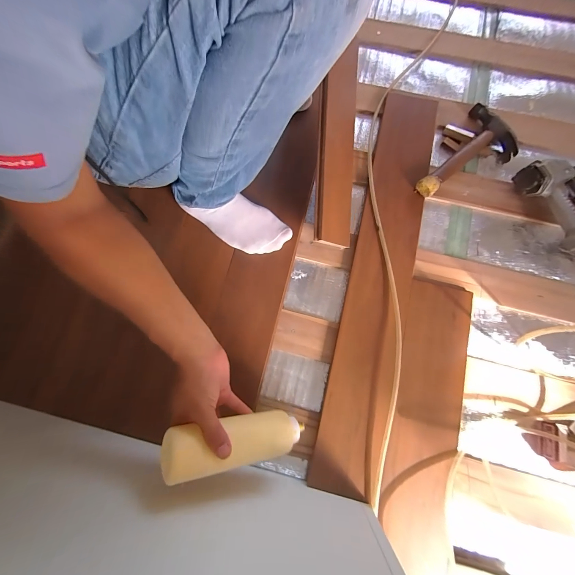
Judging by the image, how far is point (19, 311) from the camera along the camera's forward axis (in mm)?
532

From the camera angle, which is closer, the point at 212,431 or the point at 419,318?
the point at 212,431

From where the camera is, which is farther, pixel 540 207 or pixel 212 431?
pixel 540 207

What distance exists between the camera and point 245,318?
52.3 cm

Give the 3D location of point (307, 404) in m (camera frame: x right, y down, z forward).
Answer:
(0.037, 0.222, 0.495)

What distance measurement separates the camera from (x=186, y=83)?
0.746 feet

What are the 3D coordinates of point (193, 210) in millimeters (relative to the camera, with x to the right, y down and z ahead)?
(-187, -153, 517)

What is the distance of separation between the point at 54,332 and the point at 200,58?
22.00 inches

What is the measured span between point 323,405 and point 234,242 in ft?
1.158

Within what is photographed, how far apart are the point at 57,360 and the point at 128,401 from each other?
5.99 inches

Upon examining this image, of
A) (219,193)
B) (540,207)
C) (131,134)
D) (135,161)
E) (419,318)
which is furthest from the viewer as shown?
(540,207)

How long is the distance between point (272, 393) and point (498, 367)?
44.0cm

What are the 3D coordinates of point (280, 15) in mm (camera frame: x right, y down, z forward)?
(-5, -181, 174)

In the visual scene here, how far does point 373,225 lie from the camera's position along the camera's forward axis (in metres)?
0.545

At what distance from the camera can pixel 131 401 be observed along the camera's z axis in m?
0.514

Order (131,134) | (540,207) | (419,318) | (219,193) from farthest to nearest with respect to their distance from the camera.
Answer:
(540,207)
(419,318)
(219,193)
(131,134)

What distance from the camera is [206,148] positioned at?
12.02 inches

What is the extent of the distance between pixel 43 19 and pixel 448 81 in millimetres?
825

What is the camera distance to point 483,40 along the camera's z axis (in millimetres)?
672

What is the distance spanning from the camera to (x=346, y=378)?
0.481 metres

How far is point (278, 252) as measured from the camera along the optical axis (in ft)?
1.792

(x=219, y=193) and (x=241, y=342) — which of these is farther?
(x=241, y=342)

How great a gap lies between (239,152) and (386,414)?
47.2cm
